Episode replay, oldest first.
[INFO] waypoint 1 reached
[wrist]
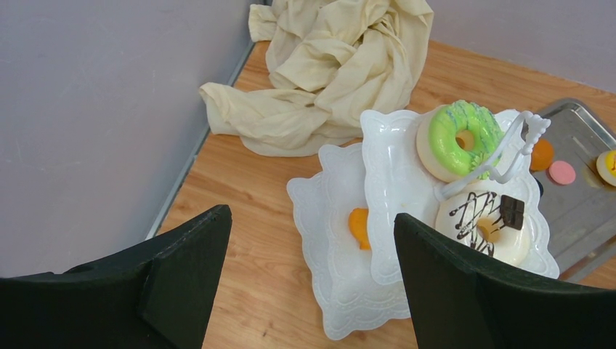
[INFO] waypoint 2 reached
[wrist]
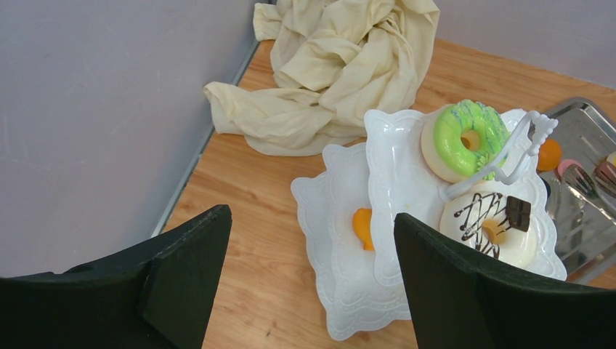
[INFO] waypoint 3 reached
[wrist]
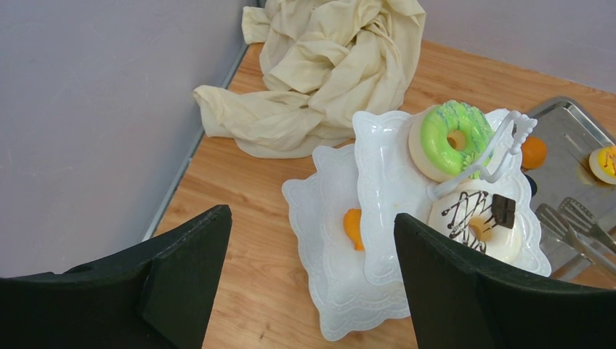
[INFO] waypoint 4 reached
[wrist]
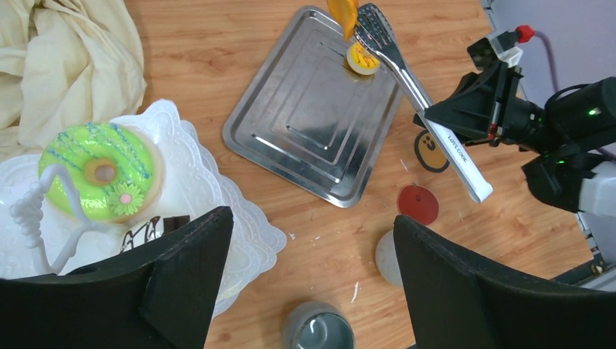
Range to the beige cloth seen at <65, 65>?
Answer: approximately 38.2 centimetres
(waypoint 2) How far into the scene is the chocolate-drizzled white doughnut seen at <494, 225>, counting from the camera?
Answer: approximately 22.4 centimetres
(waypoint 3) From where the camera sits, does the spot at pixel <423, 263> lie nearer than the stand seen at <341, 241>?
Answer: yes
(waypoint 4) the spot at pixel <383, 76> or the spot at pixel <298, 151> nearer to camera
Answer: the spot at pixel <298, 151>
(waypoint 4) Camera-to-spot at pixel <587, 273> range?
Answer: approximately 66.1 centimetres
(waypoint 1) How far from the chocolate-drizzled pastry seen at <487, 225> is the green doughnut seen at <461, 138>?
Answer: approximately 7.3 centimetres
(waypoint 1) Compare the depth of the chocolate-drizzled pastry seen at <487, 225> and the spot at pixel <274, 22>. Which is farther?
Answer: the spot at pixel <274, 22>
